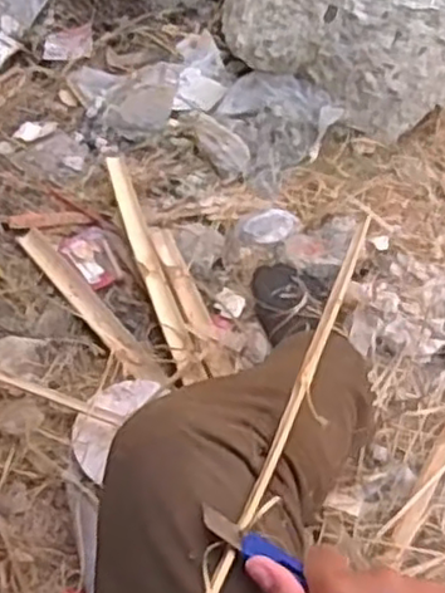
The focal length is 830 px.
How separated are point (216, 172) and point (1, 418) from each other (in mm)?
458

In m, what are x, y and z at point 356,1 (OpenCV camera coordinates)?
(0.171, -0.376, 1.083)

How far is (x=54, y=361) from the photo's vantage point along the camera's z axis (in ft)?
3.180

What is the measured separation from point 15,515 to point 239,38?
71.5cm

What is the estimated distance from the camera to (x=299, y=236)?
43.26 inches

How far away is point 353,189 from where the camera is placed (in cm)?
113.7

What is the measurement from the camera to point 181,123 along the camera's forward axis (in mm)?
1198

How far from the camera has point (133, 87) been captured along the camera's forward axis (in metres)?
1.206

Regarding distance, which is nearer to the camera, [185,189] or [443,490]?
[443,490]

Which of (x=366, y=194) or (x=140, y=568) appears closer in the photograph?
(x=140, y=568)

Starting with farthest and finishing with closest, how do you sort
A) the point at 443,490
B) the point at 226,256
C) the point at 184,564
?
the point at 226,256 → the point at 443,490 → the point at 184,564

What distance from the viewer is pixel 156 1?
1.252 metres

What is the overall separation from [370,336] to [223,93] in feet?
1.460

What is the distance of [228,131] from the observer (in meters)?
1.161

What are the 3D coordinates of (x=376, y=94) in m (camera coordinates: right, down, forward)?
(0.208, -0.272, 1.142)

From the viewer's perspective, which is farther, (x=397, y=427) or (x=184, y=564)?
(x=397, y=427)

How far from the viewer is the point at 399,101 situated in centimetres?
115.6

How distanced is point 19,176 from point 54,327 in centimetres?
25.3

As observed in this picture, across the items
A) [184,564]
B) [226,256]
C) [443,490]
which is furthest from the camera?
[226,256]

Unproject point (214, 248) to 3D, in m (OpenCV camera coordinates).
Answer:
(-0.011, -0.061, 1.059)

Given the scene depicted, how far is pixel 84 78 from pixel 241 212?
324 millimetres

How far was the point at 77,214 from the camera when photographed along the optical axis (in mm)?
1102

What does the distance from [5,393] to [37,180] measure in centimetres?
33.9
